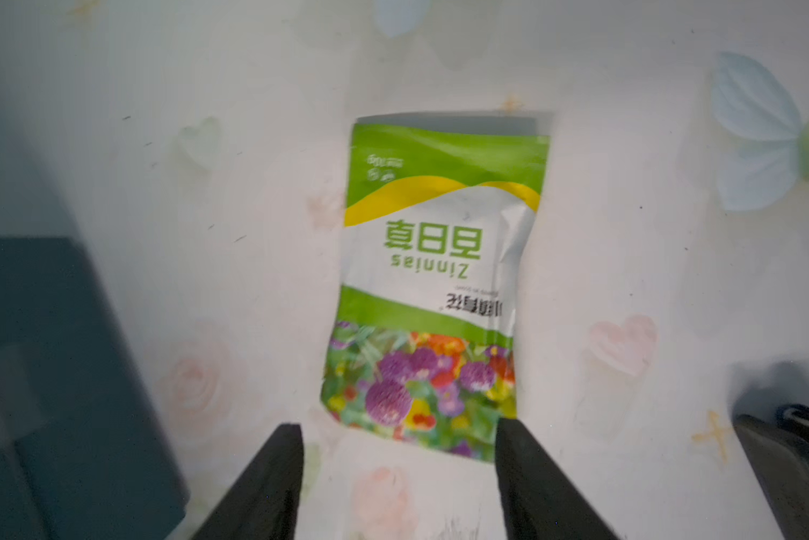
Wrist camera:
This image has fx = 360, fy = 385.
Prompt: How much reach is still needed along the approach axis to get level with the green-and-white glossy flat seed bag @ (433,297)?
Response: Around 12.1 centimeters.

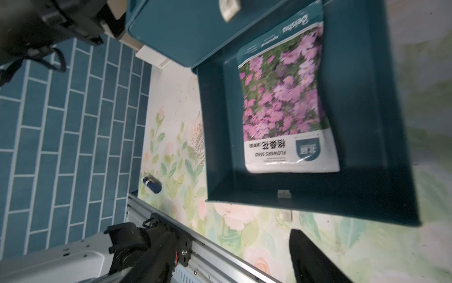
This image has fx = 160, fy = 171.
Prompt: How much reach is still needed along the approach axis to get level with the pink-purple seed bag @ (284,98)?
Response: Around 13.0 centimeters.

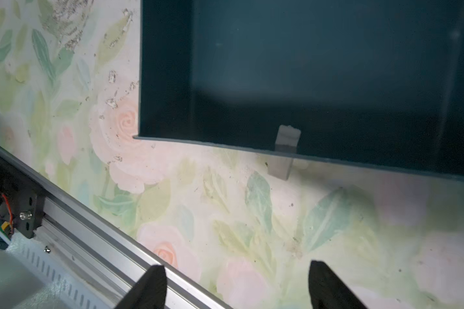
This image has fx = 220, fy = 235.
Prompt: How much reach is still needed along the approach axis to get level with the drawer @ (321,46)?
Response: Around 10.1 centimeters.

